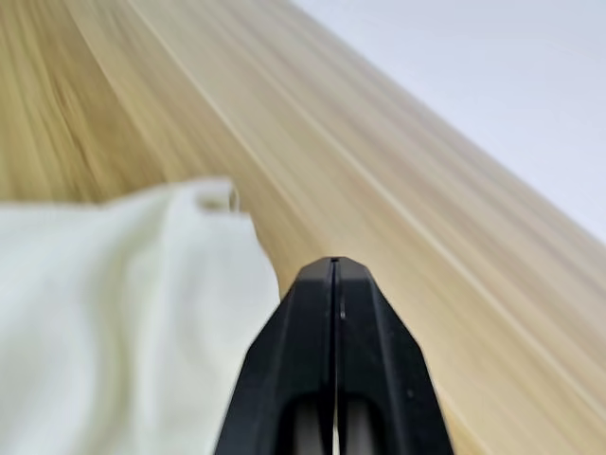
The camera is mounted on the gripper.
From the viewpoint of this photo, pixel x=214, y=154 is 24.3 centimeters away.
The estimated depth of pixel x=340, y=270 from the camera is 8.0 centimeters.
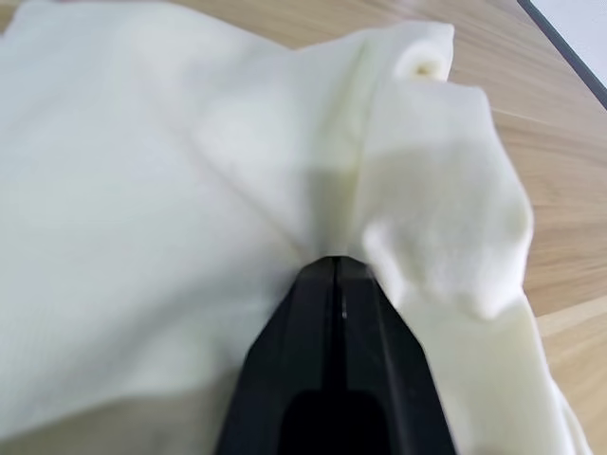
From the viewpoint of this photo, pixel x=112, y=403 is 7.3 centimeters away.
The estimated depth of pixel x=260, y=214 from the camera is 9.0 centimeters.
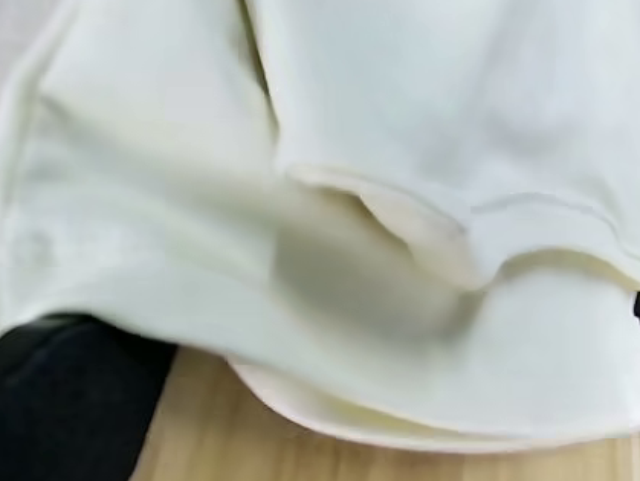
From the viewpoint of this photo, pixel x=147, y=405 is 7.6 centimeters away.
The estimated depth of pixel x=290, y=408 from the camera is 9.3 centimeters.
